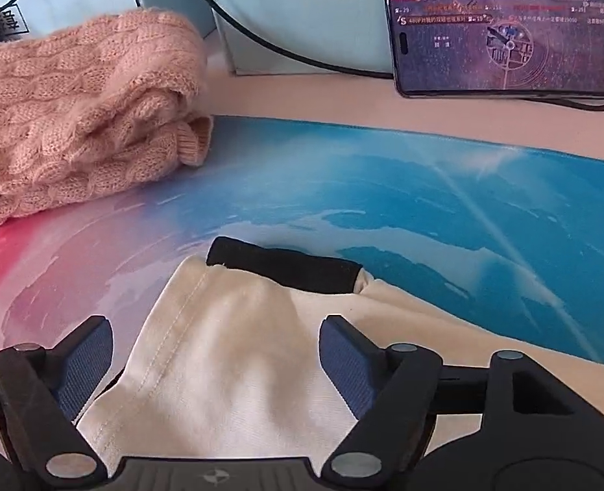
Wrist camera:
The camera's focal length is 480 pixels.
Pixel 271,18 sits 32.1 centimeters from the camera.
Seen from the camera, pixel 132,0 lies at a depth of 34.0 centimeters.
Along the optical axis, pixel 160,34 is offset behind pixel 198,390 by 12.7 centimeters.
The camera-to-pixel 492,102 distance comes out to 30.3 centimeters.
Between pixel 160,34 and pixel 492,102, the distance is 22.3 centimeters.
